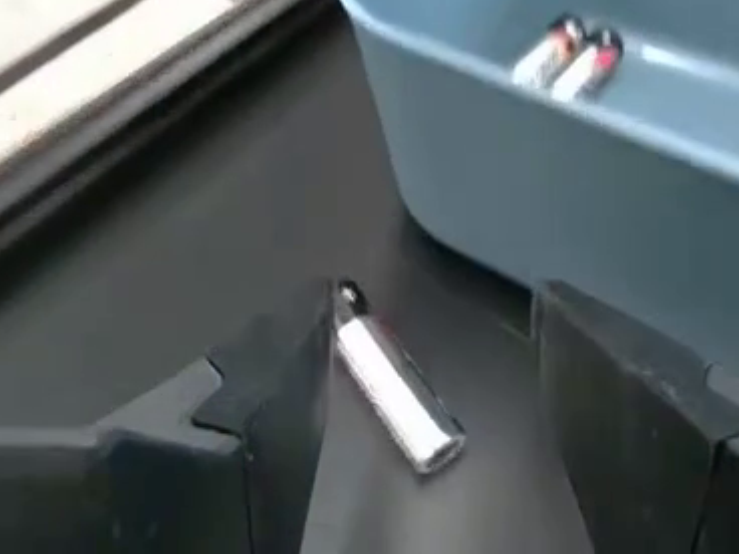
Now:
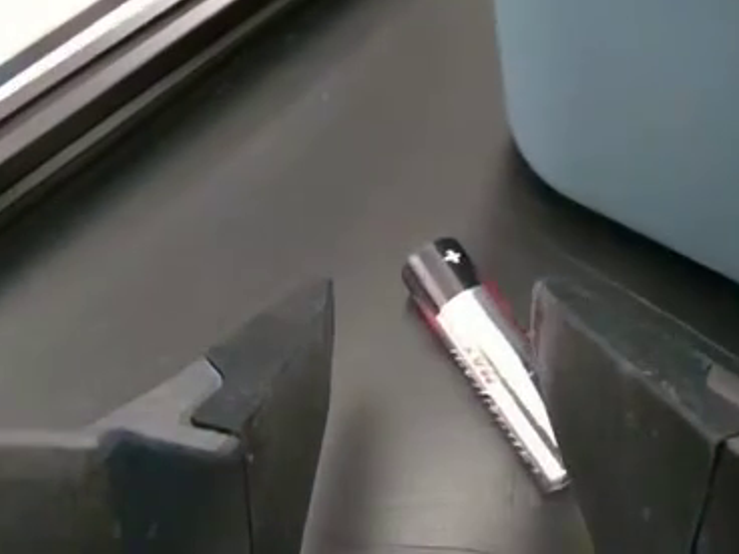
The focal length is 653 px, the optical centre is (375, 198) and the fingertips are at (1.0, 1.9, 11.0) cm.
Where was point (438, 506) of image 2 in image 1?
[333, 499]
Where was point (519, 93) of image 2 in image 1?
[408, 178]
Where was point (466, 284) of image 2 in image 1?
[358, 316]
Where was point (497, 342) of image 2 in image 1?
[382, 362]
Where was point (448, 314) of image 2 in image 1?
[343, 340]
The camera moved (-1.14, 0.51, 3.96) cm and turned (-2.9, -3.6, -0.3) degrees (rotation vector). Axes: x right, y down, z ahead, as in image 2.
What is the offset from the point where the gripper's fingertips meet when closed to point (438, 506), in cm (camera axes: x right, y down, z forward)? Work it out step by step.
In image 1: (333, 499)
Lens distortion: small
Without the rotation = (333, 499) rotated by (2.9, 3.6, 0.3) degrees = (373, 459)
Disparity in x = 373 − 438 = -65 px
Pixels from centre = 373 − 375 = -2 px
Depth = (focal length × move right − pixels from centre × move ahead) / disparity = (653 × (-1.14) − (-2) × 3.96) / (-65) = (-744.42 − (-7.92)) / (-65) = -736.5 / (-65) = 11.3 cm
Right of the camera = (x − centre x) × depth / focal length = (438 − 375) × 11.3 / 653 = 1.1 cm
Down from the camera = (y − centre y) × depth / focal length = (506 − 198) × 11.3 / 653 = 5.3 cm
Offset = (right, down, depth) − fingertips = (1.1, 5.3, 11.3) − (1.0, 1.9, 11.0) = (0.1, 3.4, 0.3) cm
Between the fingers? no
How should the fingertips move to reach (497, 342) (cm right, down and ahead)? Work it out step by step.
In image 1: (382, 362)
Lens distortion: small
Without the rotation = (382, 362) rotated by (2.9, 3.6, 0.3) degrees = (422, 328)
Disparity in x = 422 − 497 = -75 px
Pixels from centre = 422 − 375 = 47 px
Depth = (focal length × move right − pixels from centre × move ahead) / disparity = (653 × (-1.14) − 47 × 3.96) / (-75) = (-744.42 − 186.12) / (-75) = -930.54 / (-75) = 12.4 cm
Right of the camera = (x − centre x) × depth / focal length = (497 − 375) × 12.4 / 653 = 2.3 cm
Down from the camera = (y − centre y) × depth / focal length = (342 − 198) × 12.4 / 653 = 2.7 cm
Offset = (right, down, depth) − fingertips = (2.3, 2.7, 12.4) − (1.0, 1.9, 11.0) = (1.3, 0.8, 1.4) cm
Between the fingers? maybe
